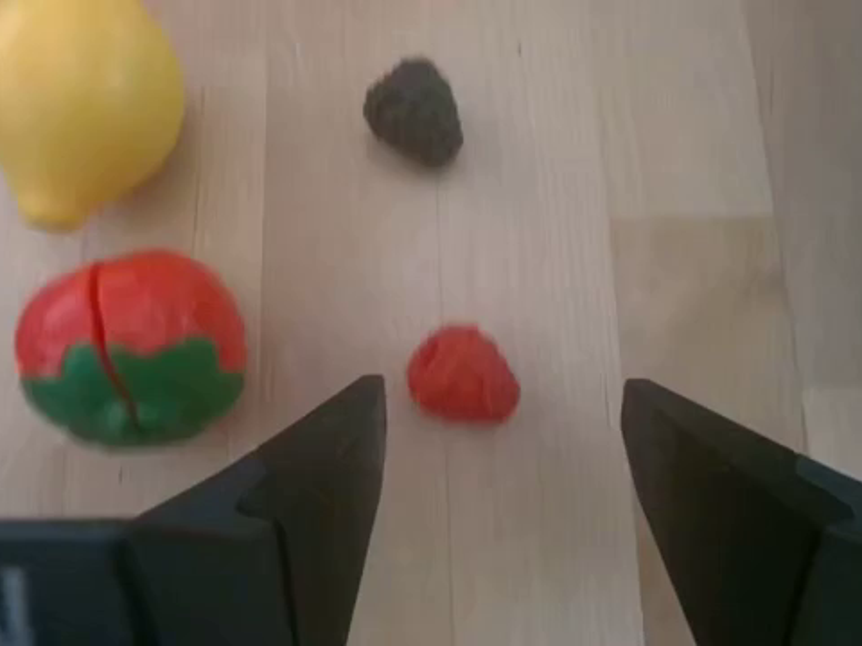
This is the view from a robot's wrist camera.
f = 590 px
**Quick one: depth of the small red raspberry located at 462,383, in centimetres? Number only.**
13.5

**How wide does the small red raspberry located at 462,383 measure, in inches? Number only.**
1.0

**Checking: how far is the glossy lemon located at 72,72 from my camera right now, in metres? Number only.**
0.120

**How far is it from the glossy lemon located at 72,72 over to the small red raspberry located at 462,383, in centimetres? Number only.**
10.6

